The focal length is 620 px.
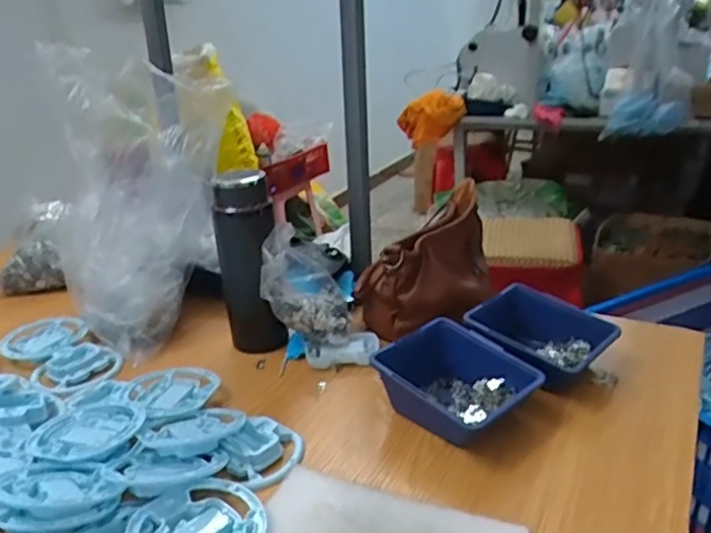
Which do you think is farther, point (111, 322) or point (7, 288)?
point (7, 288)

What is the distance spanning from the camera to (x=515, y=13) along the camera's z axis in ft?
7.66

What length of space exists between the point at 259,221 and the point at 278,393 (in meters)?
0.20

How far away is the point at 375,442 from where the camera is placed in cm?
61.5

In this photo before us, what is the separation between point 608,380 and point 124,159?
626mm

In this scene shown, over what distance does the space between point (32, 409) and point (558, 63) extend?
185.0 cm

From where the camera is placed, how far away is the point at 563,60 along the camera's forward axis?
77.09 inches

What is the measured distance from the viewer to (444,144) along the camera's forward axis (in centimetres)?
228.4

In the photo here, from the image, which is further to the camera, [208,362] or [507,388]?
[208,362]

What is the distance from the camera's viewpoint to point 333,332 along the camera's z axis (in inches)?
29.33

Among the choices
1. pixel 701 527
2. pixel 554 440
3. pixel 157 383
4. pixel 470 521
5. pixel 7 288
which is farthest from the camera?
pixel 701 527

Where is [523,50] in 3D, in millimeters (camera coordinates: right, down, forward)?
(520, -671, 1914)

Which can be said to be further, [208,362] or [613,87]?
[613,87]

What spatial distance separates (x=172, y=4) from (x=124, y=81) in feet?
5.22

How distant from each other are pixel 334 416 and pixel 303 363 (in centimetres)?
9.7

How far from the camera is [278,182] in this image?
2.32m

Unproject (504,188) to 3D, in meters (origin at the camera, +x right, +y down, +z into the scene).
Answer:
(0.506, -0.263, 2.091)

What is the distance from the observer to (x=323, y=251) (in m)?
0.91

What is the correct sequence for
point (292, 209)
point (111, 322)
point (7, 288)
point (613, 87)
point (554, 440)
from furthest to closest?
point (292, 209) > point (613, 87) > point (7, 288) > point (111, 322) > point (554, 440)

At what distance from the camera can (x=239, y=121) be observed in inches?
79.37

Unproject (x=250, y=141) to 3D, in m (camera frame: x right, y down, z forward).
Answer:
(-0.351, -0.419, 2.065)

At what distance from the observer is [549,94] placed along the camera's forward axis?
2.16 m

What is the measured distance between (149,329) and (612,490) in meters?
0.55
